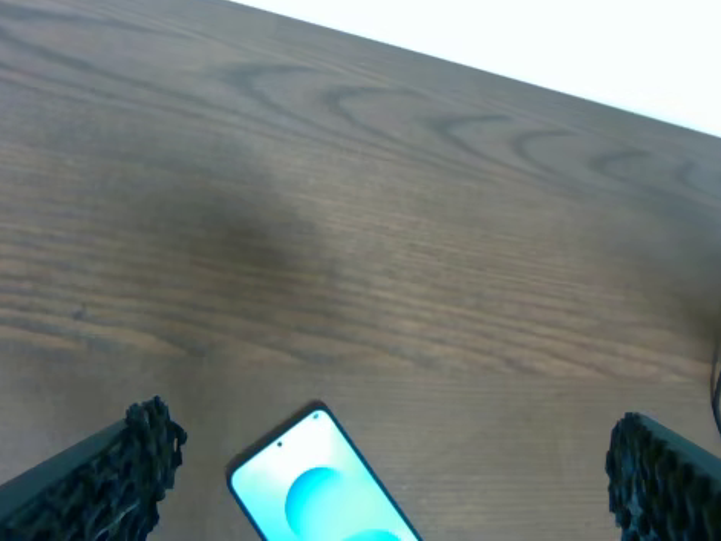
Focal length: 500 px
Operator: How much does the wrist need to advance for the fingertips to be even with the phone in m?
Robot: It's 0.140 meters.
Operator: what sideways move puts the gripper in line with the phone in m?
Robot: Estimate: 0.049 meters to the left.
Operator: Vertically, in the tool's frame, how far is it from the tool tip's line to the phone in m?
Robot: 0.188 meters down in the wrist view.
